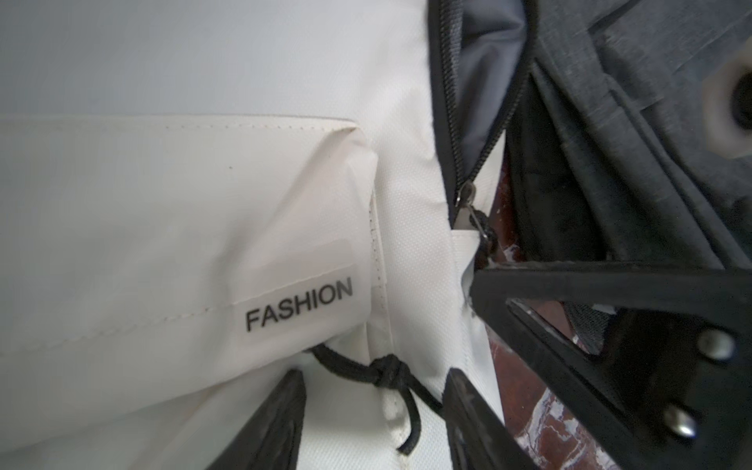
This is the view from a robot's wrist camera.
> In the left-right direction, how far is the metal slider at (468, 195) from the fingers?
1.5 inches right
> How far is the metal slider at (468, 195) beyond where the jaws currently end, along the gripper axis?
about 1.6 inches
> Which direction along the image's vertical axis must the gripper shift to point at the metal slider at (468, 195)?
up
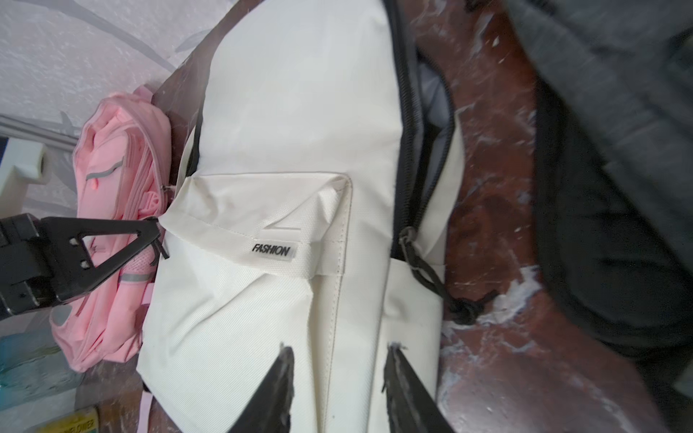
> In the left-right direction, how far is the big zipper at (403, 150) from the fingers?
1.6 inches right
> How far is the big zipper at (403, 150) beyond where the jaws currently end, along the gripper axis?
about 3.8 inches
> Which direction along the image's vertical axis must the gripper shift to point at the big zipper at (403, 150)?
up
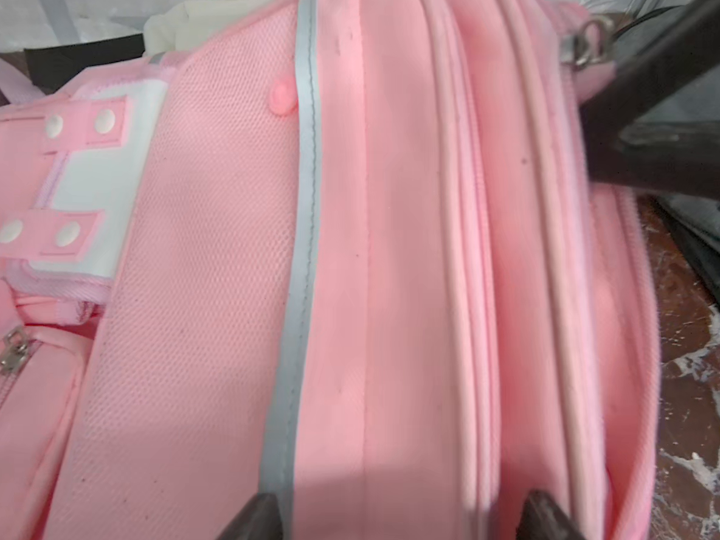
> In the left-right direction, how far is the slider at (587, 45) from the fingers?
1.8 inches right
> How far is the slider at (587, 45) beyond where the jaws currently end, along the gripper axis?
about 2.1 inches
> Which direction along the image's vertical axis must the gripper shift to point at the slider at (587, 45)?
up
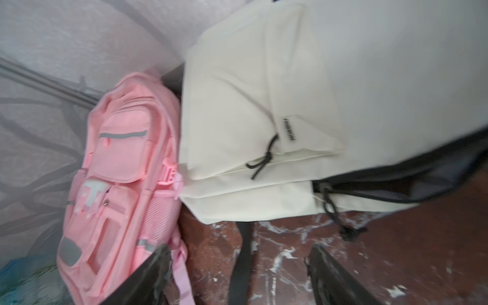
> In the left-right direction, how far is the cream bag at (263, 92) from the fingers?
1.4 inches right
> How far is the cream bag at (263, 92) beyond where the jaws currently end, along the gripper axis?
about 7.9 inches
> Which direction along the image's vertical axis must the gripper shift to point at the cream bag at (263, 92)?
up
